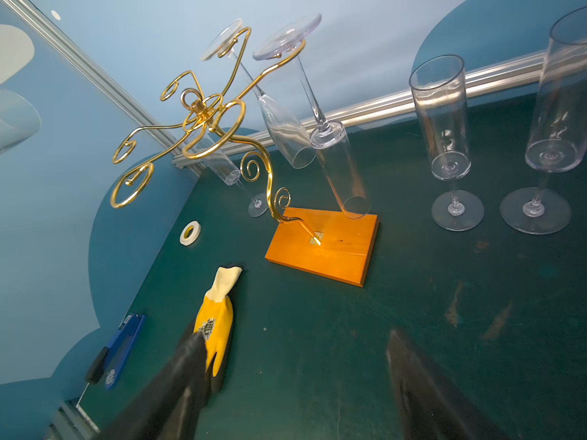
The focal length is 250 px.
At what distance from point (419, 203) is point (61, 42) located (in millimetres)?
953

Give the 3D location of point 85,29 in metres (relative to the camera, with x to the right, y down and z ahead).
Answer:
(-0.529, -0.449, 0.592)

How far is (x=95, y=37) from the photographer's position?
0.604 meters

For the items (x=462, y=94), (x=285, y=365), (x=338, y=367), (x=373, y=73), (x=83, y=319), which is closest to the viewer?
(x=462, y=94)

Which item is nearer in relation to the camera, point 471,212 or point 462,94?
point 462,94

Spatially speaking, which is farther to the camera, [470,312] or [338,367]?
[338,367]

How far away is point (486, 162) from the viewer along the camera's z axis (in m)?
0.413

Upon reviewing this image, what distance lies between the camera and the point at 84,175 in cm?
68.2

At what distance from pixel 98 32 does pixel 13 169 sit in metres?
0.373

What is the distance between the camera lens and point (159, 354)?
22.62 inches

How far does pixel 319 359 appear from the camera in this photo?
0.395 metres

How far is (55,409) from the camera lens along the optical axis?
643mm

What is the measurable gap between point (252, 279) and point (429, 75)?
0.453 m

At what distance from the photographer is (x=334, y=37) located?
459mm

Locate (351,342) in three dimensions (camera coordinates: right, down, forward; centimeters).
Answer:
(8.7, 17.1, 38.4)

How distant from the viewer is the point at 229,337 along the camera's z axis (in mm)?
494

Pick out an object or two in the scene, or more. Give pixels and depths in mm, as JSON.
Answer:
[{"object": "tape roll", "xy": [190, 233], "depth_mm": 769}]

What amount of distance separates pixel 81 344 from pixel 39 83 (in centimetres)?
64.5
